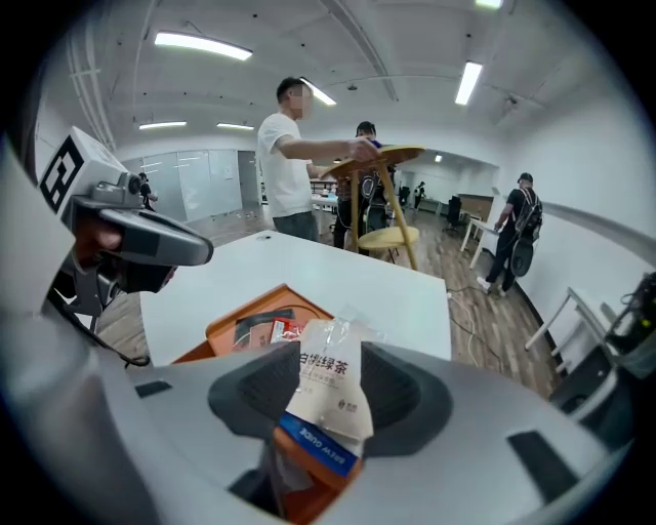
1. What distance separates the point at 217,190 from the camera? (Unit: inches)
approximately 161.3 in
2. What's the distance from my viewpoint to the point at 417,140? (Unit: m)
approximately 2.723 m
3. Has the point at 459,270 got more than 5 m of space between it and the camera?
no
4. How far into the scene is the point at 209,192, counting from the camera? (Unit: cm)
approximately 390.6 cm
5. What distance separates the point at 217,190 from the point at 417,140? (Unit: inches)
approximately 230.8 in
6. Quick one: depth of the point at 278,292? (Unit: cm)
approximately 23.1 cm
